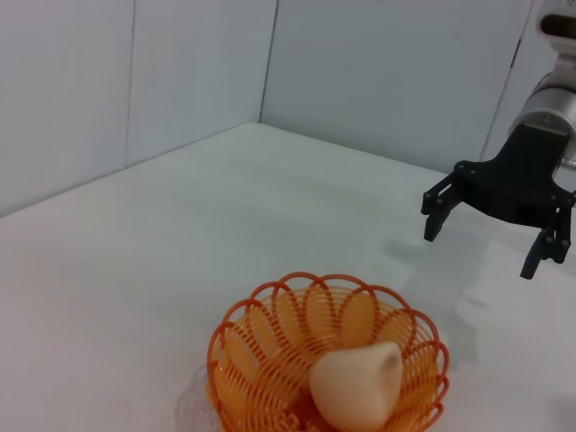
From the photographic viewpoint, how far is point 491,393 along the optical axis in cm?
41.1

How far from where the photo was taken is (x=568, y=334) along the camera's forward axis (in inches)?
20.23

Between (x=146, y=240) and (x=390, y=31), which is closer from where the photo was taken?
(x=146, y=240)

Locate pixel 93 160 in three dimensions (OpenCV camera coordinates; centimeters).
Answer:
(-20.7, -6.3, 60.5)

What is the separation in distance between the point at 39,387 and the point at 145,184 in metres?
0.331

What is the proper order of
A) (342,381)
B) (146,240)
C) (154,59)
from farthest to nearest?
1. (154,59)
2. (146,240)
3. (342,381)

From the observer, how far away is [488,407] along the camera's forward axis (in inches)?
15.60

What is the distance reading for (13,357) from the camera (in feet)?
1.146

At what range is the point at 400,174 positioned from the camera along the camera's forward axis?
2.802 ft

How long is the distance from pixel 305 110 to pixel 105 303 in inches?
24.61

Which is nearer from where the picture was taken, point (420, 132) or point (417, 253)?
point (417, 253)

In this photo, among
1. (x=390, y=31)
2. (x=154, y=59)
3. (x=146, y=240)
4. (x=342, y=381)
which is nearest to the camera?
(x=342, y=381)

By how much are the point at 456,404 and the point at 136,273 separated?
0.270m

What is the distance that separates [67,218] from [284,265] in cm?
21.2

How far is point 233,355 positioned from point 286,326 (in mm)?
52

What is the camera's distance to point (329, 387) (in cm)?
32.8

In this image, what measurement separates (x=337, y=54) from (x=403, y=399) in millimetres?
675

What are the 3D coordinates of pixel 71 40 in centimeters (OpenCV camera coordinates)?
(-19.6, -16.6, 51.7)

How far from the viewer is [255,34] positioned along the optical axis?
85.5cm

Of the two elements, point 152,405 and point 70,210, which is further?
point 70,210

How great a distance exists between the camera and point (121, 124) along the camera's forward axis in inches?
24.68

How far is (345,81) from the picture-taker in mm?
917

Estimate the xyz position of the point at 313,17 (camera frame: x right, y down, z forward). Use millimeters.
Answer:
(51, -328, 899)
